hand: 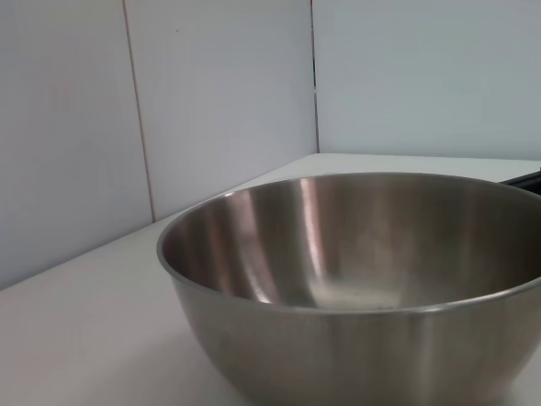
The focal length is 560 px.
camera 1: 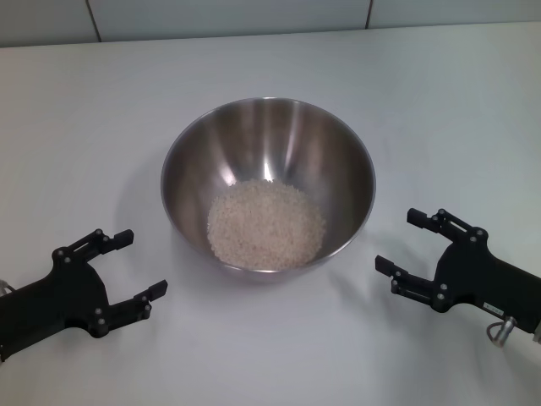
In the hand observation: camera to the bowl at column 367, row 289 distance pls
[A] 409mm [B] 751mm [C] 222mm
A
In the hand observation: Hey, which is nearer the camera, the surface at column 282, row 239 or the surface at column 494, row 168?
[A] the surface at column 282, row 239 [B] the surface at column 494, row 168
A
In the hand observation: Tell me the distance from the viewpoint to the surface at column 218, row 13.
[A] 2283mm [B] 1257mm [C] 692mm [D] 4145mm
C
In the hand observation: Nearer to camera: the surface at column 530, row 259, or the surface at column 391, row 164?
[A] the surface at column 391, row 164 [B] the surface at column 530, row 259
B
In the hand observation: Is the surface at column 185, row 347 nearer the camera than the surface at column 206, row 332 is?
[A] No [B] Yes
A
